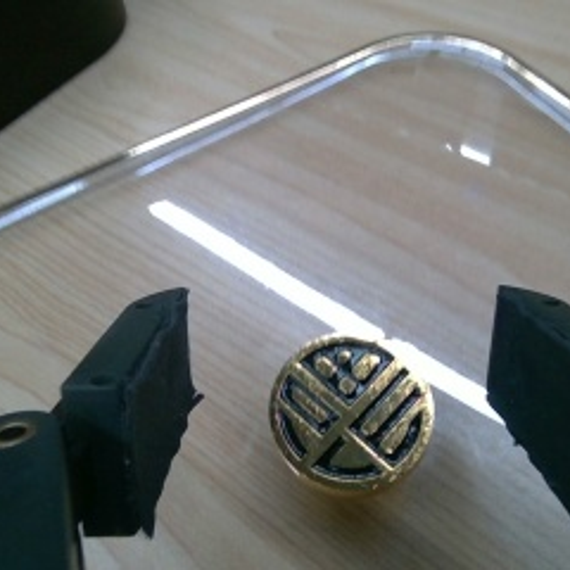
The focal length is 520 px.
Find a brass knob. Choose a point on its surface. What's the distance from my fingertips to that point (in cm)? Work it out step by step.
Where the fingertips would meet: pixel (336, 324), depth: about 11.2 cm
Brass knob: pixel (352, 428), depth: about 10.0 cm
Ahead = object depth - fingertip depth = 10.0 - 11.2 = -1.2 cm
Right of the fingertips: about 0.2 cm
Down from the fingertips: about 1.9 cm
Distance = sqrt(ahead^2 + right^2 + down^2) = sqrt((-1.2)^2 + 0.2^2 + 1.9^2) = 2.3 cm
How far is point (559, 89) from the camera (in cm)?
18.8
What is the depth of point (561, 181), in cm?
16.7
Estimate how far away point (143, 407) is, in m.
0.07
